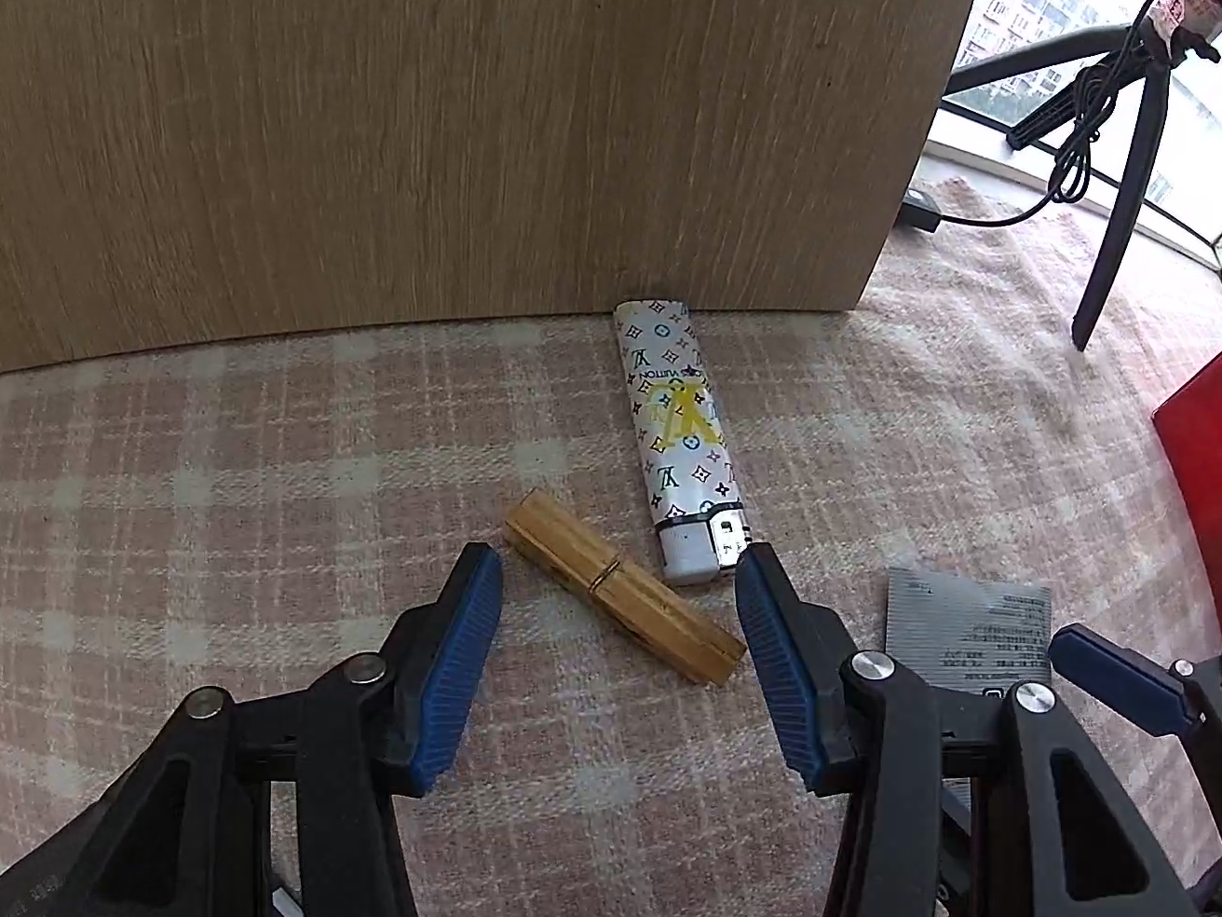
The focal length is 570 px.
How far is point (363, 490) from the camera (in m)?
0.128
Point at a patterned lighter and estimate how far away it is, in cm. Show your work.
Location: (677, 427)
Edge pixels: (639, 447), (721, 429)
Apparent span = sqrt((721 - 639)^2 + (447 - 429)^2) = 84 px
Real span: about 2.2 cm
Depth = focal length * real span / apparent span = 570 * 2.2 / 84 = 14.9 cm
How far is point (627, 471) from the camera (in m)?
0.146
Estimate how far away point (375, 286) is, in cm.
14.2
